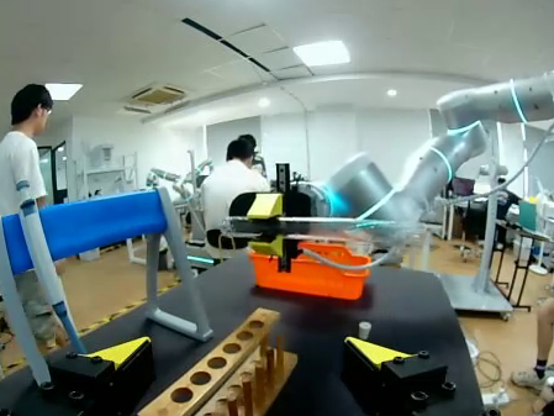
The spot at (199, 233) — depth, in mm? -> Approx. 3044 millimetres.
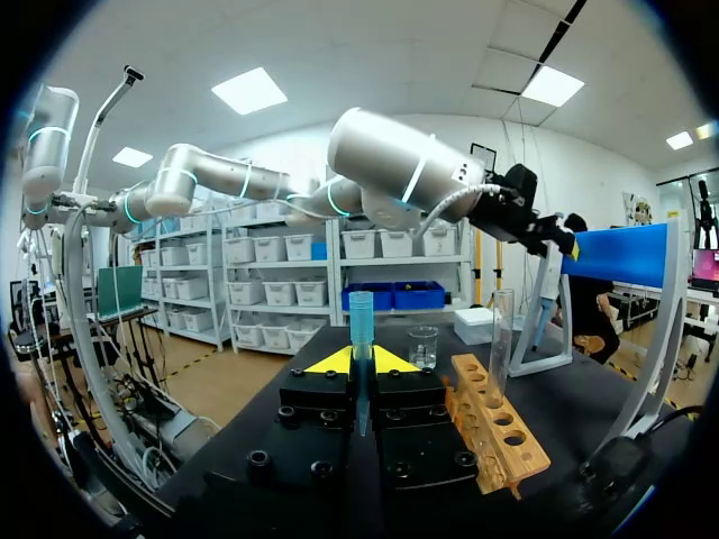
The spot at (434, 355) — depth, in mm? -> Approx. 449 millimetres.
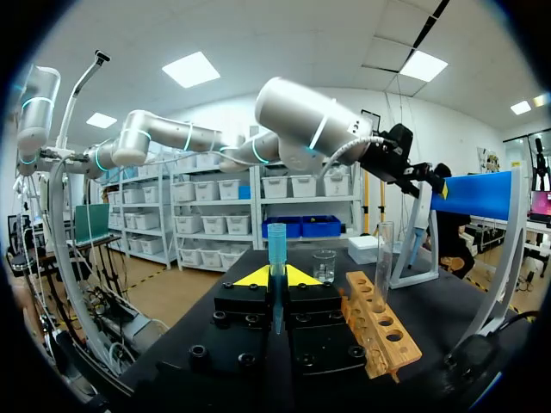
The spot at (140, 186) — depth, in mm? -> Approx. 2607 millimetres.
